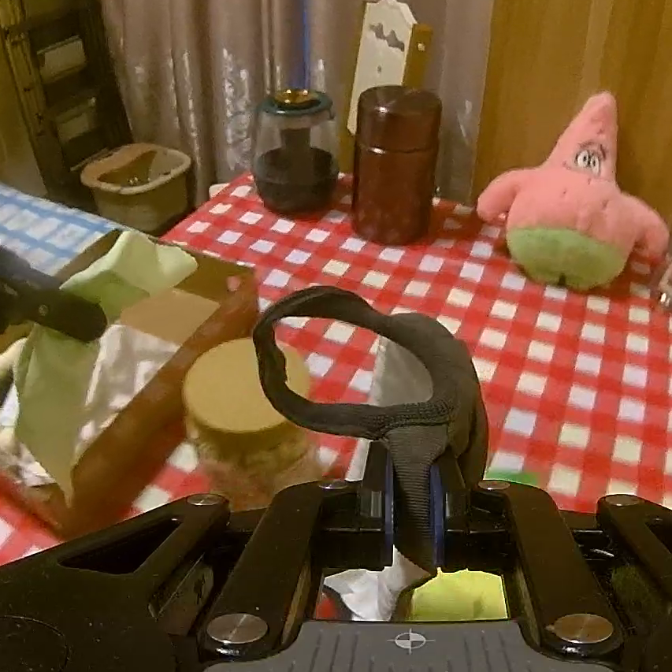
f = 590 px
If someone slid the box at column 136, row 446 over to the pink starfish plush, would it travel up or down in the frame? Up
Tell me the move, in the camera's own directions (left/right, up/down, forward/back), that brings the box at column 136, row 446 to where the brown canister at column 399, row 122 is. 9.4 inches to the right, 14.2 inches up, 8.4 inches forward
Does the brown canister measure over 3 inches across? Yes
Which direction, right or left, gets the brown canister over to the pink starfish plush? Right
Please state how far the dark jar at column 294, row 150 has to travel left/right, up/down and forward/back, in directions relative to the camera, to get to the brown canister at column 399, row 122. 5.9 inches to the right, 0.3 inches up, 3.6 inches back
